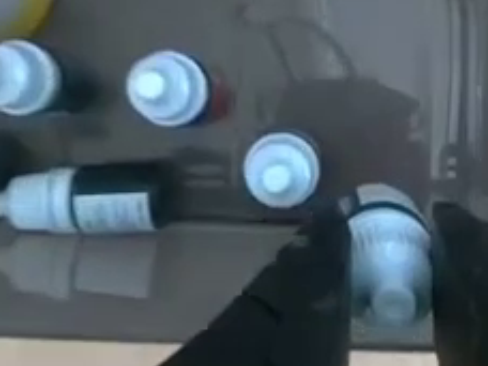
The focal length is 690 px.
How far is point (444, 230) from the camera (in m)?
0.10
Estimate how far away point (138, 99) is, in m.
0.16
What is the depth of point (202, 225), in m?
0.20
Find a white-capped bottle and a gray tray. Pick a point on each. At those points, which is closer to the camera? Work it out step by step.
White-capped bottle: pixel (279, 161), depth ≈ 16.5 cm
Gray tray: pixel (454, 65), depth ≈ 20.5 cm
Comparison: 16.5 < 20.5
Closer: white-capped bottle
